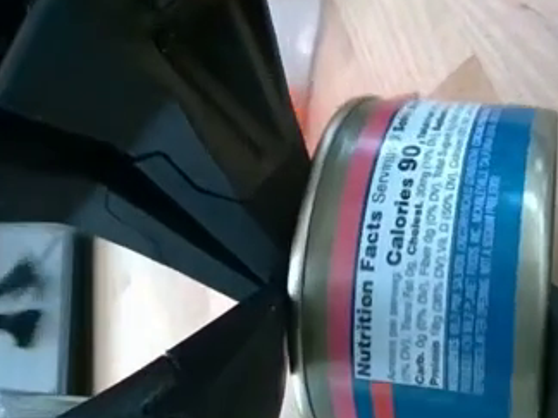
<question>distance left right from fingers to the small salmon can? Answer in a sentence.</question>
<answer>The left/right displacement of the small salmon can relative to the tool tip is 0.003 m to the right.</answer>
<question>on the wrist cam picture how far up or down is the small salmon can from where the fingers aim
Answer in a sentence.</question>
<answer>In the gripper frame, the vertical correction needed to align with the small salmon can is 0.013 m up.</answer>
